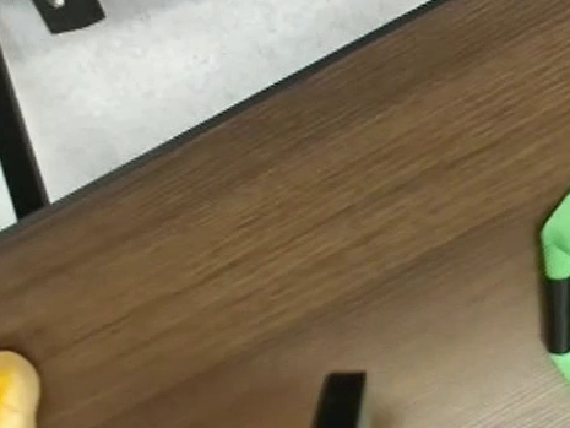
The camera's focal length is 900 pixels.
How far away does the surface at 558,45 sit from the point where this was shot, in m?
Roughly 0.403 meters.
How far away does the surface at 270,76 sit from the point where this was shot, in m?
Roughly 1.060 meters.
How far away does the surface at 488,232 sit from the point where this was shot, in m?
Roughly 0.440 meters.
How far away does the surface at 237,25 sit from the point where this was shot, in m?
Roughly 1.042 meters.
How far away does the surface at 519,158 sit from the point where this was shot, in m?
Roughly 0.424 meters.
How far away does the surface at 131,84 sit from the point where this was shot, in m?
Roughly 1.061 meters.
